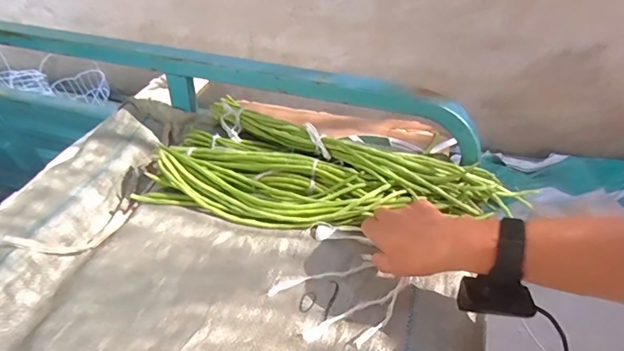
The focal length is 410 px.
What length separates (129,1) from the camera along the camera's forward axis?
6.576 ft

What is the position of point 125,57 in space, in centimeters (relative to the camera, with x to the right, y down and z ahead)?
(-31.0, -19.7, 68.4)

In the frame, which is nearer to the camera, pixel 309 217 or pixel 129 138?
pixel 309 217

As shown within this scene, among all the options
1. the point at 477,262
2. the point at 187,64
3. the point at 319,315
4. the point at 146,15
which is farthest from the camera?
the point at 146,15

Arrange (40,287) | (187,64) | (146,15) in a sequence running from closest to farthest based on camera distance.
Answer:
(40,287)
(187,64)
(146,15)

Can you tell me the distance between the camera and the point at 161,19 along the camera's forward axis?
2050 mm

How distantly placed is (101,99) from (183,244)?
213.4 cm

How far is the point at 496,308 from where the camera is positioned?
412 millimetres

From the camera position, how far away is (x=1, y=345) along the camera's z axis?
45.9 cm

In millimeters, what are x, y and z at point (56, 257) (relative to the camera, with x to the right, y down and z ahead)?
(-331, 106, 533)

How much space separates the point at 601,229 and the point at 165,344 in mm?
436

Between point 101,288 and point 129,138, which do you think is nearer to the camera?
point 101,288

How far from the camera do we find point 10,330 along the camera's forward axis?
0.47 metres

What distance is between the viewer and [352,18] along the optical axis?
1892 mm

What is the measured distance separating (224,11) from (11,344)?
1.83 meters

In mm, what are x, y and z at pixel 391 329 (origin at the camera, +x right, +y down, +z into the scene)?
(86, 167, 448)

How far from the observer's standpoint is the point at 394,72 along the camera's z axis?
2.06 m

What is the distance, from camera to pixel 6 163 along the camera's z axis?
1.01m

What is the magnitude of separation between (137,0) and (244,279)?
1942 millimetres

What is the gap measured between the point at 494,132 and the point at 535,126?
190mm

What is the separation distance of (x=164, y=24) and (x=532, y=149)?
6.542ft

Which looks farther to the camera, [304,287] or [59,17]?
[59,17]

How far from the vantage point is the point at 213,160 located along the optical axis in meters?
0.62
